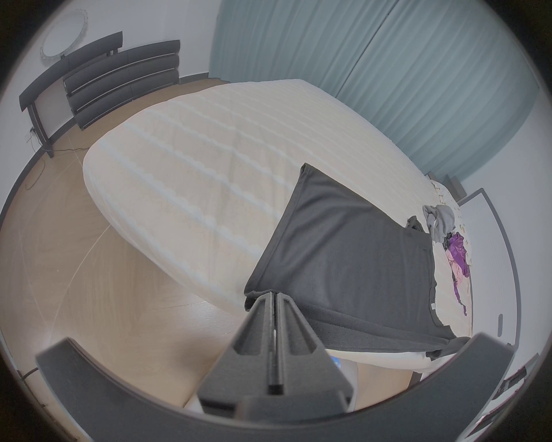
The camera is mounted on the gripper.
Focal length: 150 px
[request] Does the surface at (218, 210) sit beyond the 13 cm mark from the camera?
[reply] yes
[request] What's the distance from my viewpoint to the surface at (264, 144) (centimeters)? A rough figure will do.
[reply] I'd estimate 34 cm.
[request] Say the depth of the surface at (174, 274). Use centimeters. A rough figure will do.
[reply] Maybe 19 cm.
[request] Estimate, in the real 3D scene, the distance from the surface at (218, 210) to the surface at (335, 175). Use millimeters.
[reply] About 306 mm apart.
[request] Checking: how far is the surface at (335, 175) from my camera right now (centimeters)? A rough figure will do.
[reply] 37 cm.
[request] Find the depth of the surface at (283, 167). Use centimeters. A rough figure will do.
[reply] Somewhere near 32 cm.
